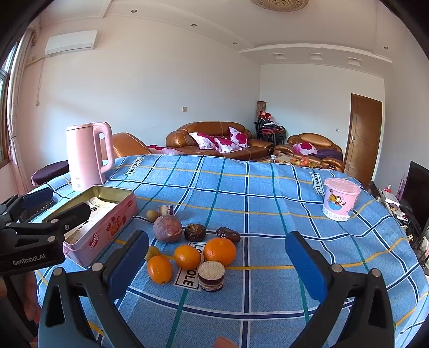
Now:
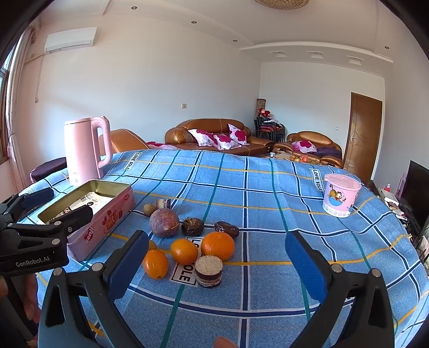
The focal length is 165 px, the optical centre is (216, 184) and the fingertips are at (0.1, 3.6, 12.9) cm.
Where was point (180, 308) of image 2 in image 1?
[184, 311]
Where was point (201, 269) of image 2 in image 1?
[204, 275]
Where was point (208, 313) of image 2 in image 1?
[210, 316]
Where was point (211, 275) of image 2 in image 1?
[213, 279]
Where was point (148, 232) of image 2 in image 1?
[151, 238]
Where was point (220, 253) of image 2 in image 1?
[222, 259]
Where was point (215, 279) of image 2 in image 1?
[217, 284]
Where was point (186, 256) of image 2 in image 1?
[189, 261]
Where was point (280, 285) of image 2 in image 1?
[280, 289]
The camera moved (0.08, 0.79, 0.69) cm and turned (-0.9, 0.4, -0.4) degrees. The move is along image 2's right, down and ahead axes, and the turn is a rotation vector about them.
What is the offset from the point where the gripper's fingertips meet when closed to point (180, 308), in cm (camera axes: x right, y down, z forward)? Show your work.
Match in image 1: (184, 311)
Lens distortion: too large to triangulate
Estimated depth ≈ 14.4 cm
Right of the camera ≈ -4.1 cm
Down from the camera ≈ 14.0 cm
Offset = (right, down, depth) - fingertips = (-4.1, 14.0, 14.4) - (0.1, 3.6, 12.9) = (-4.2, 10.4, 1.5) cm
If I closed now, would that point be between the fingertips? no
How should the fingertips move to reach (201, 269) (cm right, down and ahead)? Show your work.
Match in image 1: (204, 275)
Lens distortion: too large to triangulate
Estimated depth ≈ 17.2 cm
Right of the camera ≈ -1.8 cm
Down from the camera ≈ 9.9 cm
Offset = (right, down, depth) - fingertips = (-1.8, 9.9, 17.2) - (0.1, 3.6, 12.9) = (-1.9, 6.3, 4.3) cm
If I closed now, would that point be between the fingertips? no
